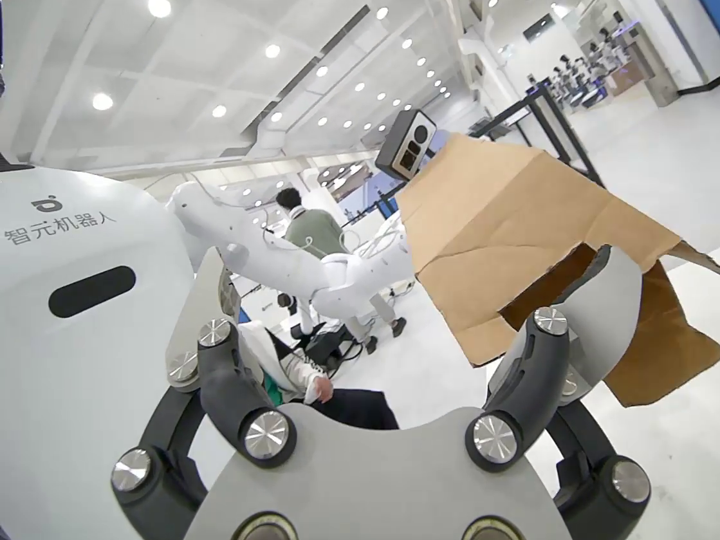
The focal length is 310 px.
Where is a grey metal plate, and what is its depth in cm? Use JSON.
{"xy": [370, 502], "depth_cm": 5.2}
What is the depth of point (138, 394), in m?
0.258
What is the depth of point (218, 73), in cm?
405.7
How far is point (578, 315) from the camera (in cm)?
8.3
